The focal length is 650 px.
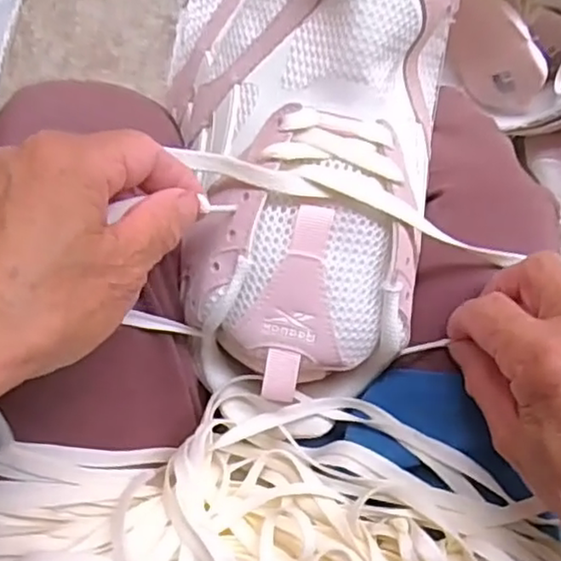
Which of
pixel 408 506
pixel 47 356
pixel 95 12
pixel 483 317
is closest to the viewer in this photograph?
pixel 47 356

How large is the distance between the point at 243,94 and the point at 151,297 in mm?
102

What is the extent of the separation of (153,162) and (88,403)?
11.7cm

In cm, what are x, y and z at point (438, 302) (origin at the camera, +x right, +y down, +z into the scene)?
(7.9, 1.2, 32.4)

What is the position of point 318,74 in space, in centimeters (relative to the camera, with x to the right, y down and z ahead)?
(1.7, -8.6, 29.2)

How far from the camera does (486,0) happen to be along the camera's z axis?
0.618m

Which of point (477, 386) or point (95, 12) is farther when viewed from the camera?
point (95, 12)

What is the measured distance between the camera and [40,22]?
73.1cm

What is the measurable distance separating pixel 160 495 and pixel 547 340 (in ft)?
0.627

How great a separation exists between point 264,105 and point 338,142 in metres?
0.038

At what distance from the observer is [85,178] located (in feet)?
0.730

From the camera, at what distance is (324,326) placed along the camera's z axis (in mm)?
297

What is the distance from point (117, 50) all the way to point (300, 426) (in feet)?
1.838

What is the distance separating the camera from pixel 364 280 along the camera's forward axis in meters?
0.299

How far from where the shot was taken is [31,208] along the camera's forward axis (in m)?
0.206

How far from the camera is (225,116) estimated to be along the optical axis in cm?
31.4

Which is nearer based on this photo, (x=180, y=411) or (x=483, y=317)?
(x=483, y=317)

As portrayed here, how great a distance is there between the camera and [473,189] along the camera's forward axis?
34.2 cm

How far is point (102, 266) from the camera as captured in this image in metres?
0.216

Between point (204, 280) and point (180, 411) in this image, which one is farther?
point (180, 411)

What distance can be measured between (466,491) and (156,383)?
0.162 meters

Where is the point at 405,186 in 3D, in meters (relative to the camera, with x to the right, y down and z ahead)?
(0.056, -0.041, 0.297)

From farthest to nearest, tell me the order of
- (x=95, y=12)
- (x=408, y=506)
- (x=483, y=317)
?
(x=95, y=12)
(x=408, y=506)
(x=483, y=317)
